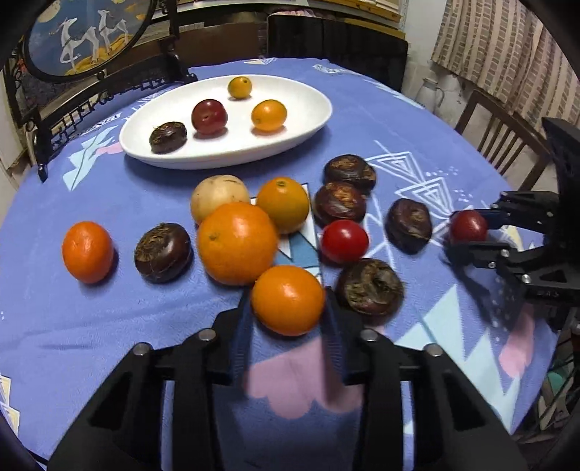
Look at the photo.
**To get to the pale round fruit at [218, 195], what vertical direction in the photo does the small orange at [288, 299] need to move in?
Options: down | up**
up

**Imagine someone sliding the red tomato at [344, 236] over to the pale round fruit at [218, 195]. Right or left, in the image?
Options: right | left**
left

**The white oval plate at [308, 108] is where the pale round fruit at [218, 195] has to end up. Which way does it move, left or right?
Options: left | right**
right

**Quick check: is the small orange at [288, 299] less than 6 cm wide?
Options: No | Yes**
Yes

**Judging by the image, which way, down or up, should the pale round fruit at [218, 195] go to reach the white oval plate at [308, 108]?
Options: up | down**
up

**Looking through the camera, how would the small orange at [288, 299] have to move, left/right, up/down and forward/back, to end up at the red tomato at [344, 236]?
Options: right: 3 cm, down: 3 cm and forward: 3 cm | left: 3 cm, up: 3 cm and forward: 3 cm | left: 3 cm, down: 3 cm and forward: 3 cm | right: 3 cm, up: 3 cm and forward: 3 cm**
right: 3 cm, up: 3 cm and forward: 3 cm

